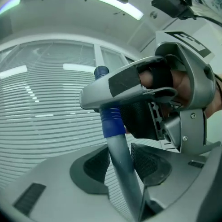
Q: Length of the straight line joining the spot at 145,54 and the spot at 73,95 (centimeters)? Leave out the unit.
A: 283.5
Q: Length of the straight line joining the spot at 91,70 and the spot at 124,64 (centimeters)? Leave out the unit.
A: 55.5
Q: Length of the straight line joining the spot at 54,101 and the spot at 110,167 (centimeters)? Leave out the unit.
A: 48.3
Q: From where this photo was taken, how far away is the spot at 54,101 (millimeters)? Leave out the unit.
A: 332
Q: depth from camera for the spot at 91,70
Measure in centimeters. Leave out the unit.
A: 52.6
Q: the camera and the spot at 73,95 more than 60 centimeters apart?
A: no
